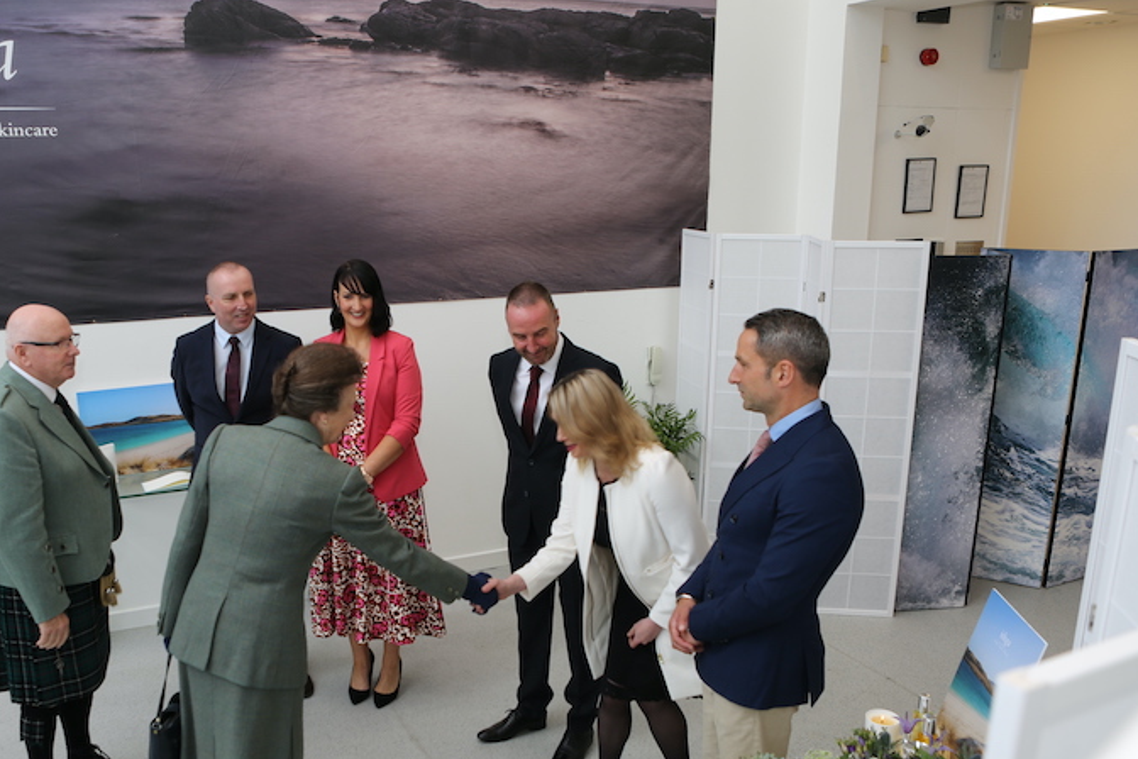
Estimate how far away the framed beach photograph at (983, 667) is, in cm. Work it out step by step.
Edges: (1015, 609), (952, 748)
Physical span: about 33.9 cm
Apparent span = sqrt((1015 - 952)^2 + (748 - 609)^2) = 153 px
Focal length: about 1060 px
Depth = focal length * physical span / apparent span = 1060 * 33.9 / 153 = 234.9 cm
